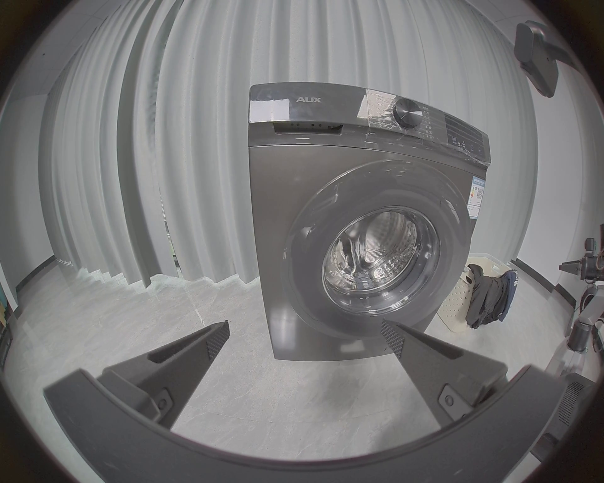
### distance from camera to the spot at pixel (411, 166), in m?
0.24 m

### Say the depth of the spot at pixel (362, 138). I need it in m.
0.25 m

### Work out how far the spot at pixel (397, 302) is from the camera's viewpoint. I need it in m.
0.41 m

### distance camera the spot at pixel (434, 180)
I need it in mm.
246 mm

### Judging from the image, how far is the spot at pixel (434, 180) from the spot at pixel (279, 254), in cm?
35 cm

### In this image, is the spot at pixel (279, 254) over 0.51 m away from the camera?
nope

